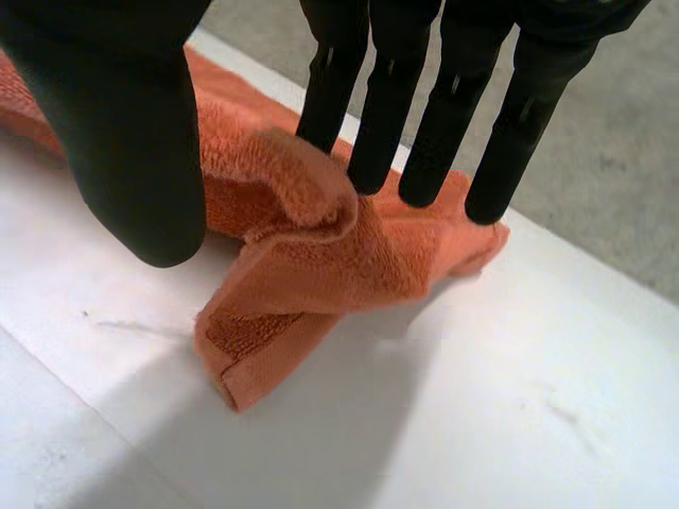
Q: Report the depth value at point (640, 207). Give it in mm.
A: 509 millimeters
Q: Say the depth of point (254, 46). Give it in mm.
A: 659 millimeters
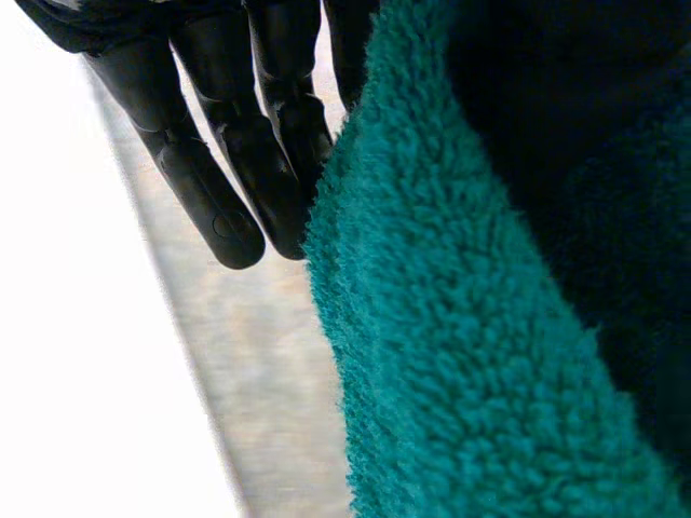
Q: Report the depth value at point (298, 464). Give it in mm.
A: 534 millimeters
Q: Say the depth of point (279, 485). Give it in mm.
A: 535 millimeters
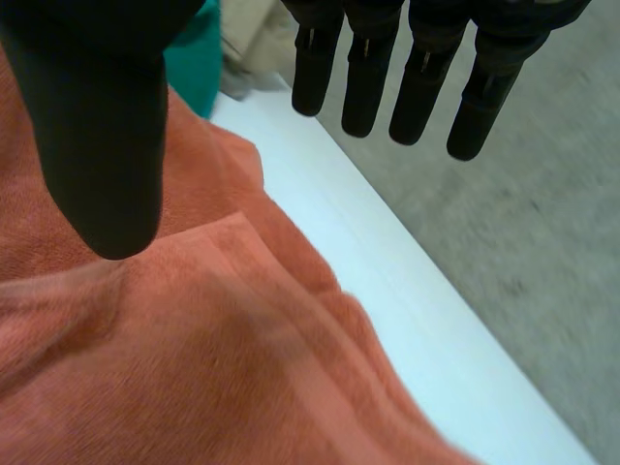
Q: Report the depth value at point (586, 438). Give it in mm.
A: 496 millimeters
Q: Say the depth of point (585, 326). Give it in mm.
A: 494 millimeters
